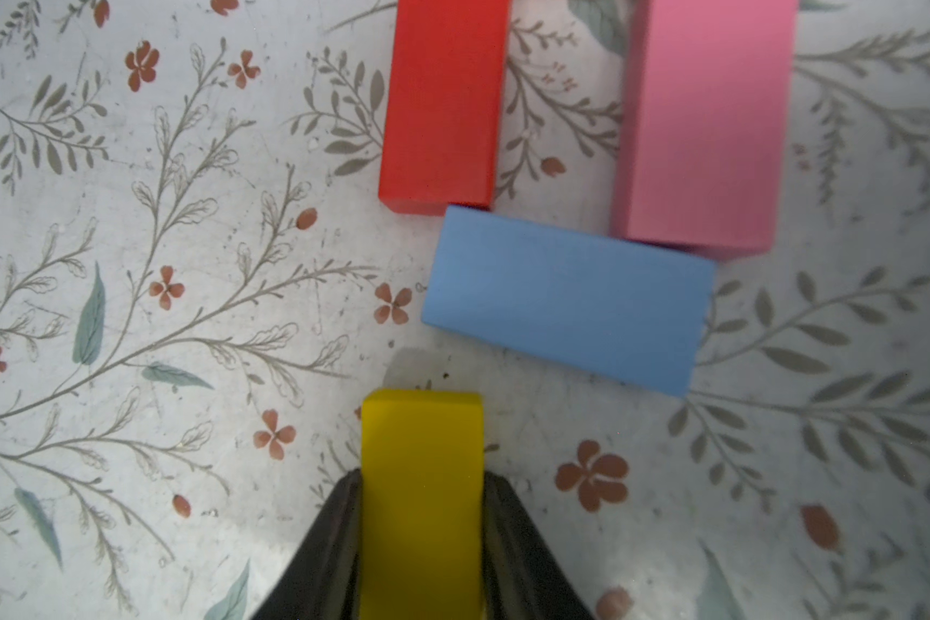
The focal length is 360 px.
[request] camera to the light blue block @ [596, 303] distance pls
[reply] Depth: 3.2 in.
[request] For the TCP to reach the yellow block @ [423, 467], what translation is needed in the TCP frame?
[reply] Head 0.1 in to the left, 0.6 in up and 0.2 in back.
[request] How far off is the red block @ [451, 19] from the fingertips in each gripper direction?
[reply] Go 0.2 in to the right, 4.1 in up and 1.9 in forward.
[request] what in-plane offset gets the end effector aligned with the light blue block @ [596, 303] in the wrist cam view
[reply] 1.5 in to the right and 1.9 in up should do it.
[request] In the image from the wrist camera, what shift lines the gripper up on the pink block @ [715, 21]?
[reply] Just 2.4 in to the right and 4.0 in up.
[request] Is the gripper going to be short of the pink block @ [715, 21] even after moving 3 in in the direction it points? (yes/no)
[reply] no
